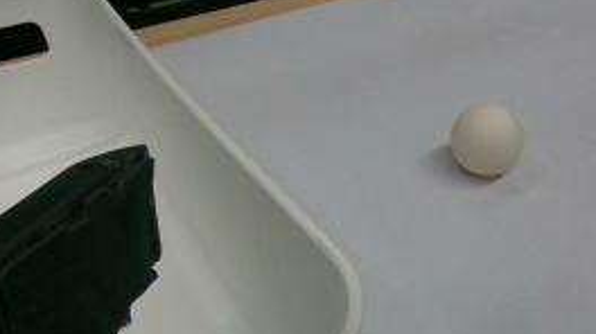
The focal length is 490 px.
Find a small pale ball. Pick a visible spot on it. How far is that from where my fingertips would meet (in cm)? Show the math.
Where the fingertips would meet: pixel (393, 181), depth ≈ 11.4 cm
Small pale ball: pixel (486, 127), depth ≈ 25.9 cm
Ahead = object depth − fingertip depth = 25.9 − 11.4 = 14.5 cm
Right of the fingertips ≈ 6.1 cm
Down from the fingertips ≈ -1.9 cm
Total distance = √(ahead² + right² + down²) = √(14.5² + 6.1² + (-1.9)²) = 15.8 cm
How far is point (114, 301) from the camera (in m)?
0.074
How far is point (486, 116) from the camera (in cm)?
26.2
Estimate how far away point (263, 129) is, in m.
0.317
